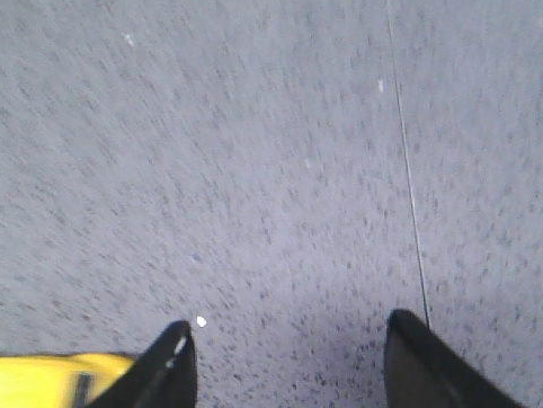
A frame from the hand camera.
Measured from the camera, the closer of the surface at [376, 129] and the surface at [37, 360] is the surface at [37, 360].
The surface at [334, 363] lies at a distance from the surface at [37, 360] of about 12.6 cm.
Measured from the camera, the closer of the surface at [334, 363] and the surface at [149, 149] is the surface at [334, 363].
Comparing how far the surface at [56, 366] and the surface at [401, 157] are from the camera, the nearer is the surface at [56, 366].
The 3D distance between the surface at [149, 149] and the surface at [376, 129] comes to 12.3 cm.
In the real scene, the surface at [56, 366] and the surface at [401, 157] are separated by 19.1 cm, point to point.
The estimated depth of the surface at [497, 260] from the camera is 26.2 cm.
